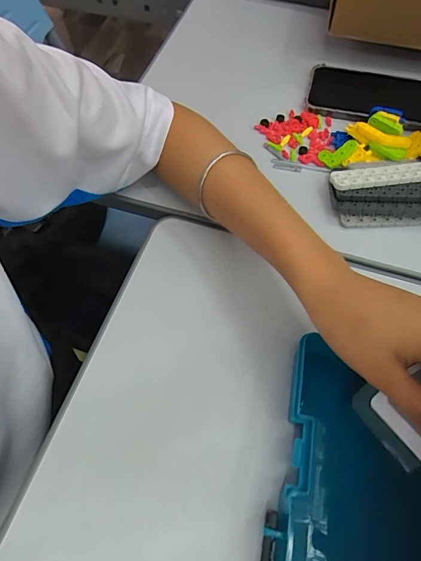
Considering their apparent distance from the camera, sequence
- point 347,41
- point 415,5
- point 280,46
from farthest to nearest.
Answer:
point 280,46 > point 347,41 > point 415,5

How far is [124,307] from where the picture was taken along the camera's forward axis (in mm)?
351

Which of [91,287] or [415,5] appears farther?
[91,287]

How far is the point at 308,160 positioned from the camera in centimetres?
42.2

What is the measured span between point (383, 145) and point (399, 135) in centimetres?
2.3

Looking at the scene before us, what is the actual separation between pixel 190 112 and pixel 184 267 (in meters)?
0.145

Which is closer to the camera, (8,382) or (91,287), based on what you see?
(8,382)

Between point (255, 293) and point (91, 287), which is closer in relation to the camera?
point (255, 293)

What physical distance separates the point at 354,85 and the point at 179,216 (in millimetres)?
295

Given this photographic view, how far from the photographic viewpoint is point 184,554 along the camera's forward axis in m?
0.260

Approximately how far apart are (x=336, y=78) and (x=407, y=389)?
1.371 ft

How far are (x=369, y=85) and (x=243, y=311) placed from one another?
0.351m

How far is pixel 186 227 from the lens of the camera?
381mm

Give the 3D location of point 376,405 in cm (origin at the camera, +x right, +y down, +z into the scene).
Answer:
(10.9, 8.2, 25.4)

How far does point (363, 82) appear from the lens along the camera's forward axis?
0.485 meters

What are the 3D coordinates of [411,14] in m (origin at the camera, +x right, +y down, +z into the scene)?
(0.215, -0.284, 0.415)

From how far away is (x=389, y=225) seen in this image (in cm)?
37.8

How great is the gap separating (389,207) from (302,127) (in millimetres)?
144

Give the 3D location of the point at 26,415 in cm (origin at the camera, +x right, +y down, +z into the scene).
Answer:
(-16.0, 11.7, 33.7)

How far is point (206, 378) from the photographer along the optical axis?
31.5cm

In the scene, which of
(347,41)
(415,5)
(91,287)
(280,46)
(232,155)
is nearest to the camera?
(232,155)

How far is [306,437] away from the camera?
258 millimetres

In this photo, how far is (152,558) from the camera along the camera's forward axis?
260 millimetres
